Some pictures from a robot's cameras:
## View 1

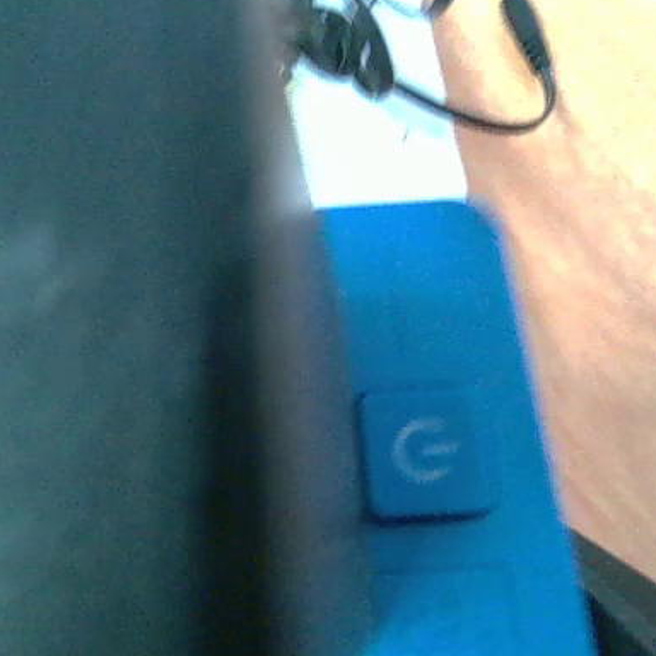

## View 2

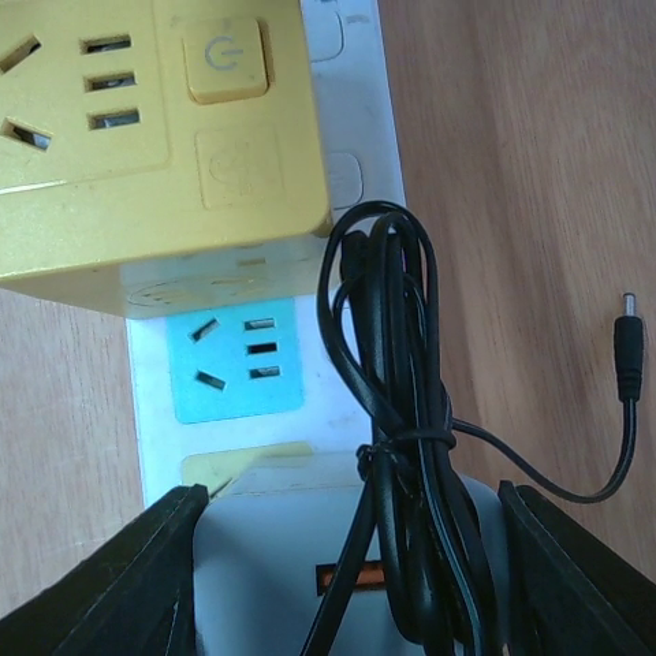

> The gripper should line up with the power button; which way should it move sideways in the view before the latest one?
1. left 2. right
2
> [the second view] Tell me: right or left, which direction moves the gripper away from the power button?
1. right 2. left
1
